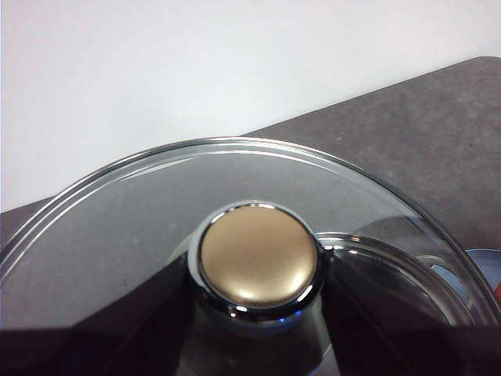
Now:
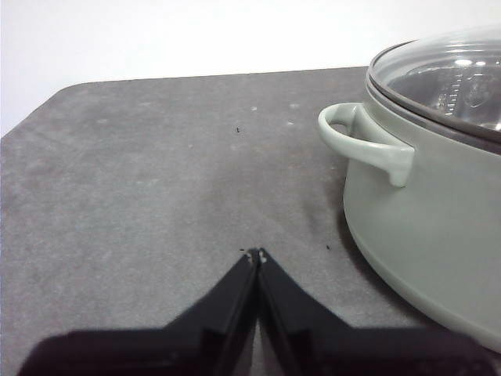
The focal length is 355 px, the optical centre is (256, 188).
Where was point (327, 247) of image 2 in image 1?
out of view
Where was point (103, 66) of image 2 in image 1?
out of view
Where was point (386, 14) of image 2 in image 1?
[237, 105]
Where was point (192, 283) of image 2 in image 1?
out of view
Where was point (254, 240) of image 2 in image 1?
out of view
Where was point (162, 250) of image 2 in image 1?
out of view
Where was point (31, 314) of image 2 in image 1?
out of view
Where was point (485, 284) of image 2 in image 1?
out of view
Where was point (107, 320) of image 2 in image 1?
out of view
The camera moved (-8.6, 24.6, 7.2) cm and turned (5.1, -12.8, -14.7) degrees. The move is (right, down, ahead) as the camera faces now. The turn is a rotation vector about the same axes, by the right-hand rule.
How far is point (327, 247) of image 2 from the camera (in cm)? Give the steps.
Match in image 1: out of view, so can't triangulate
Depth ≈ 30.1 cm
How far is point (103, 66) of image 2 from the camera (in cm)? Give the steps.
Match in image 1: out of view, so can't triangulate
Depth ≈ 72.2 cm
